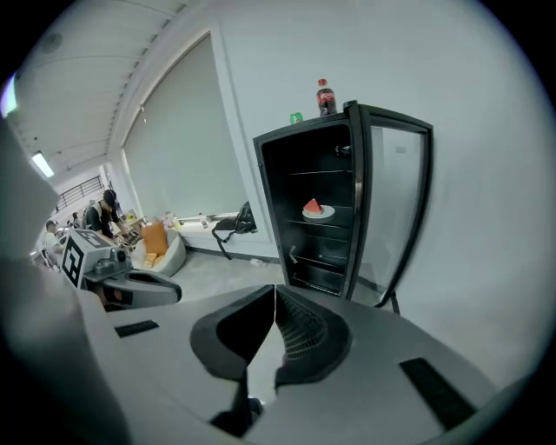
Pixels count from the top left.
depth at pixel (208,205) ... 1432 mm
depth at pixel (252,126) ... 768 mm
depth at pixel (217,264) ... 1456 mm
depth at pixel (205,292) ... 1112 mm
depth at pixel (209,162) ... 1138 mm
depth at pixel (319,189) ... 713 mm
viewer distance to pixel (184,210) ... 1677 mm
